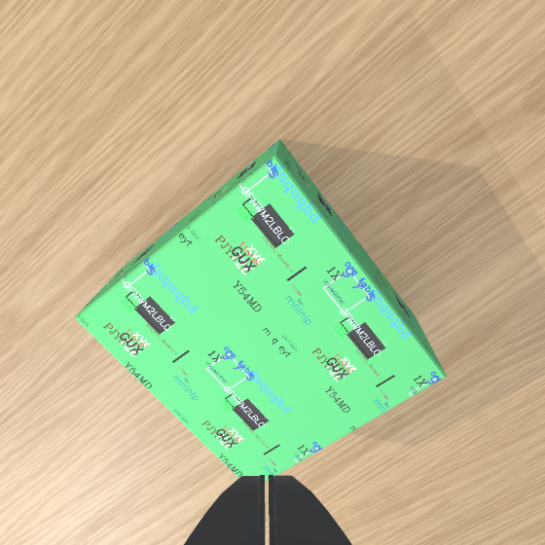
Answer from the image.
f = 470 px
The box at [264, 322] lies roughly 5.7 centimetres from the fingertips.
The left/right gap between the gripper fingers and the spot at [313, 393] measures 1.9 centimetres right.
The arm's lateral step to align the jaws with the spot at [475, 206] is 9.1 centimetres right.
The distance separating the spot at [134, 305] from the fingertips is 7.8 centimetres.
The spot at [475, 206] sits 20.4 centimetres from the camera.
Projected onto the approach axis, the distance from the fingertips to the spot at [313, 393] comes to 5.0 centimetres.
